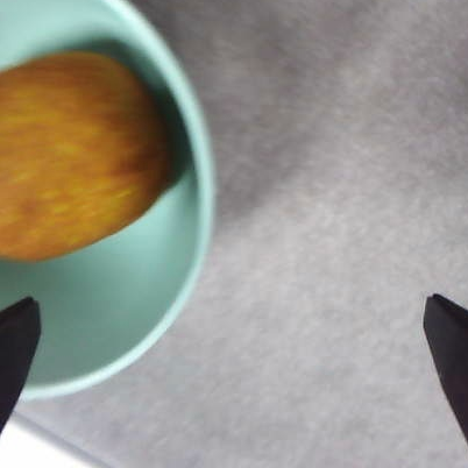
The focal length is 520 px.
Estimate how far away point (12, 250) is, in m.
0.145
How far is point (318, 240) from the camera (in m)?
0.180
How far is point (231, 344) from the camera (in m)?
0.196
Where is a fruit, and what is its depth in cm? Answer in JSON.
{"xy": [48, 153], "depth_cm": 13.4}
